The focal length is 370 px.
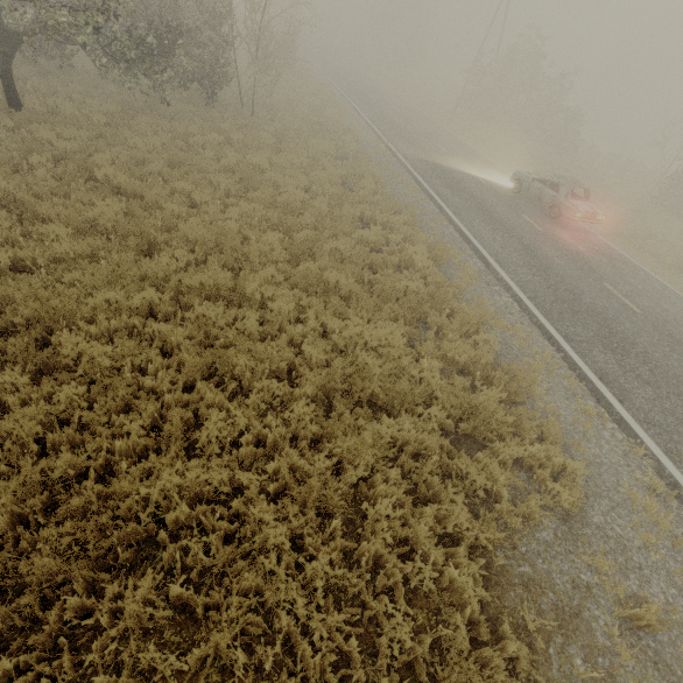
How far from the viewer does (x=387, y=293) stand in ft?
27.4

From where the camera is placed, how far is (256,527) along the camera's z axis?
4197mm

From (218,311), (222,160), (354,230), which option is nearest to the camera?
(218,311)

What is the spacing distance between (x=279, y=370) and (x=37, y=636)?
4.01m

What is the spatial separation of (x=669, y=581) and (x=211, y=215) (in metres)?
11.0

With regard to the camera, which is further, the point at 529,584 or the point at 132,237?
the point at 132,237

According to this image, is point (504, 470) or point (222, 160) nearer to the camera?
point (504, 470)

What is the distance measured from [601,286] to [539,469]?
27.7 ft

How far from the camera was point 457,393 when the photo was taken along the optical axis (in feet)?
20.4

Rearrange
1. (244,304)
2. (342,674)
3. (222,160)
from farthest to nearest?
(222,160) > (244,304) > (342,674)

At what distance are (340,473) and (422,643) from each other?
81.0 inches

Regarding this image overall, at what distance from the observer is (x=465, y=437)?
20.1 ft

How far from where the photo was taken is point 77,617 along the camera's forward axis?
11.2ft

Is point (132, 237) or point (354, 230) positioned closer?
point (132, 237)

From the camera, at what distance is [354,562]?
14.5 feet

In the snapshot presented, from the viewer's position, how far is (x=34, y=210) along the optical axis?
7667 mm

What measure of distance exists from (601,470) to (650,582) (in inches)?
65.0

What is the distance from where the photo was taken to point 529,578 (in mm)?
4645

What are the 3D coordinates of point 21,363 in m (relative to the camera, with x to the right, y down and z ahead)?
(-4.28, 0.29, 4.90)

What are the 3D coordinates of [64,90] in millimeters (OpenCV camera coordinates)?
(-10328, -9363, 13694)

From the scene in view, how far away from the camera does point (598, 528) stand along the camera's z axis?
5.36m

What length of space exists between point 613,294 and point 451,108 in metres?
31.7

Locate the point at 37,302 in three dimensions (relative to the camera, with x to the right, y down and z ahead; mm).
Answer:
(-4412, -568, 5328)
